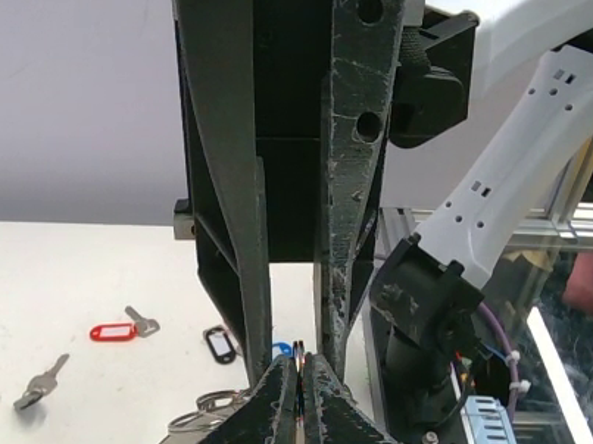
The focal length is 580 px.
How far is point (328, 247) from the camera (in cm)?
16.5
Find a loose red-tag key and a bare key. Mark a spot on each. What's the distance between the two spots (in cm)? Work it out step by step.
Loose red-tag key: pixel (114, 331), depth: about 60.0 cm
Bare key: pixel (41, 382), depth: about 54.3 cm
Difference in the image plane: about 6.8 cm
Depth difference = 60.0 - 54.3 = 5.7 cm
Straight-line distance = sqrt(difference in the image plane^2 + depth difference^2) = sqrt(6.8^2 + 5.7^2) = 8.9 cm
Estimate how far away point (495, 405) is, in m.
0.557
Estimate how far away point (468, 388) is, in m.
0.535
